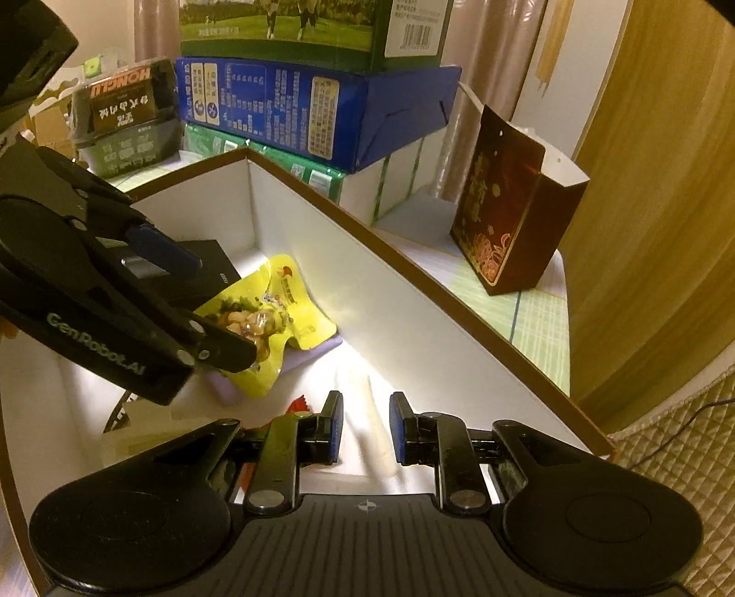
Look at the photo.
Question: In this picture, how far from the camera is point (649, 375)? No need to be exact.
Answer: 0.52 metres

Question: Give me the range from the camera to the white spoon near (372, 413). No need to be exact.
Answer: 0.25 metres

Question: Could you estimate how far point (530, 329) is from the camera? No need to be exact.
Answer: 0.32 metres

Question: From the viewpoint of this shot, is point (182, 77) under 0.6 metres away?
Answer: yes

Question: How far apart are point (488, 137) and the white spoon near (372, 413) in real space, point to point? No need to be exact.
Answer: 0.26 metres

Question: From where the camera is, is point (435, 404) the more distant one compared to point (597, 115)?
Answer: no

